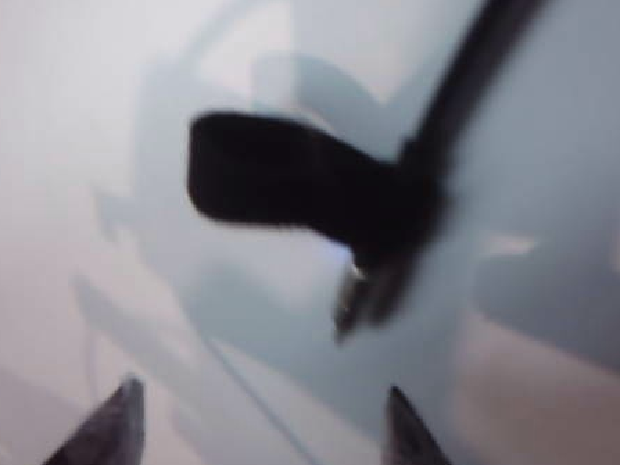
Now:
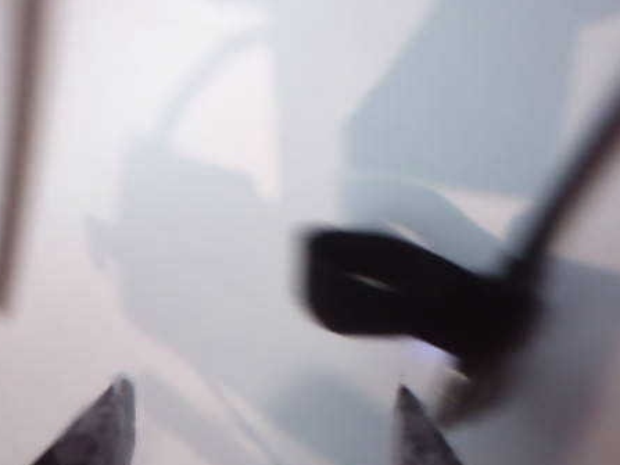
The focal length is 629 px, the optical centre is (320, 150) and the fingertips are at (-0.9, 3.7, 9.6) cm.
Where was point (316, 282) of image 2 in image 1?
[195, 168]
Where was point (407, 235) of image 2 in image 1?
[317, 123]
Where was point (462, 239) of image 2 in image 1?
[373, 126]
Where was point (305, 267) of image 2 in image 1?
[189, 153]
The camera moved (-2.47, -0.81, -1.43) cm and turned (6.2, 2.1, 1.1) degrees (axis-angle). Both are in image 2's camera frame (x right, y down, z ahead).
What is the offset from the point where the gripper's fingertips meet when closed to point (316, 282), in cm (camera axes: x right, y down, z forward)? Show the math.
Same point in image 1: (195, 168)
Lens distortion: small
Without the rotation = (195, 168) rotated by (-6.2, -2.1, -1.1) degrees = (171, 240)
Shift in x = 171 - 316 = -145 px
Pixels from centre = 171 - 320 = -149 px
Depth = (focal length * move right - pixels from centre * move ahead) / shift = (629 * (-2.47) - (-149) * (-1.43)) / (-145) = (-1553.63 - 213.07) / (-145) = -1766.7 / (-145) = 12.2 cm
Right of the camera = (x - centre x) * depth / focal length = (316 - 320) * 12.2 / 629 = -0.1 cm
Down from the camera = (y - centre y) * depth / focal length = (282 - 150) * 12.2 / 629 = 2.6 cm
From the fingertips = (right, down, depth) - fingertips = (-0.1, 2.6, 12.2) - (-0.9, 3.7, 9.6) = (0.8, -1.1, 2.6) cm
Is that point where the fingertips would close? no
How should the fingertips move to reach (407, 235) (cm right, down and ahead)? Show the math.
Same point in image 1: (317, 123)
Lens distortion: small
Without the rotation = (317, 123) rotated by (-6.2, -2.1, -1.1) degrees = (294, 191)
Shift in x = 294 - 407 = -113 px
Pixels from centre = 294 - 320 = -26 px
Depth = (focal length * move right - pixels from centre * move ahead) / shift = (629 * (-2.47) - (-26) * (-1.43)) / (-113) = (-1553.63 - 37.18) / (-113) = -1590.81 / (-113) = 14.1 cm
Right of the camera = (x - centre x) * depth / focal length = (407 - 320) * 14.1 / 629 = 2.0 cm
Down from the camera = (y - centre y) * depth / focal length = (235 - 150) * 14.1 / 629 = 1.9 cm
From the fingertips = (right, down, depth) - fingertips = (2.0, 1.9, 14.1) - (-0.9, 3.7, 9.6) = (2.9, -1.8, 4.5) cm
Is that point where the fingertips would close? no
